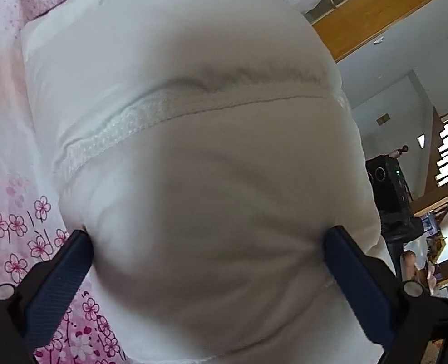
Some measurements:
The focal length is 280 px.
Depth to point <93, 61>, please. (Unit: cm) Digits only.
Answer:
9.6
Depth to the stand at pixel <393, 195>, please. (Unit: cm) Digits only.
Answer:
31.9
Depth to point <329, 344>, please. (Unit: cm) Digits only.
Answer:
9.6
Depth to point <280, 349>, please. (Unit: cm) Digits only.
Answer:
8.9
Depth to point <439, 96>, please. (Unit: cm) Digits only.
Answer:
297.8
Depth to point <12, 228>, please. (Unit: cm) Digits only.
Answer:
12.4
